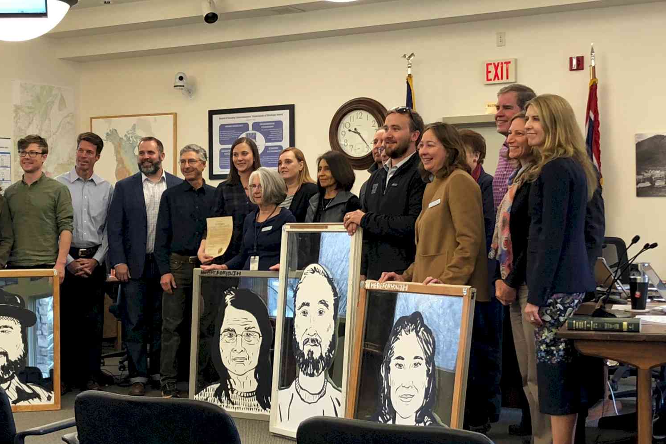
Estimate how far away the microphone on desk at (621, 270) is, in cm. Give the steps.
Opposite edges: (657, 243), (597, 307)
True size ≈ 41.6 cm
Size in pixels = √((657 - 597)² + (307 - 243)²) = 88 px
Focal length ≈ 830 px
Depth = focal length × true size / size in pixels = 830 × 41.6 / 88 = 392.4 cm
